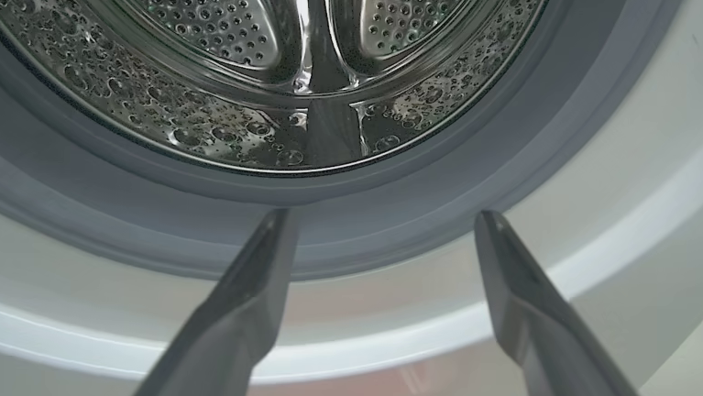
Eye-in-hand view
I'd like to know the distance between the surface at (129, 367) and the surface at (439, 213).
Around 0.192 m, point to point.

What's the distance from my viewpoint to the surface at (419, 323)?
That's 0.270 m.

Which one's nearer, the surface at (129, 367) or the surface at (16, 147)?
The surface at (16, 147) is nearer the lens.

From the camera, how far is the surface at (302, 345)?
Roughly 0.279 m.

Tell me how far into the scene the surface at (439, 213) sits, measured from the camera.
0.225 m.

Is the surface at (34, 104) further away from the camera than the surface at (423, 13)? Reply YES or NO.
NO.

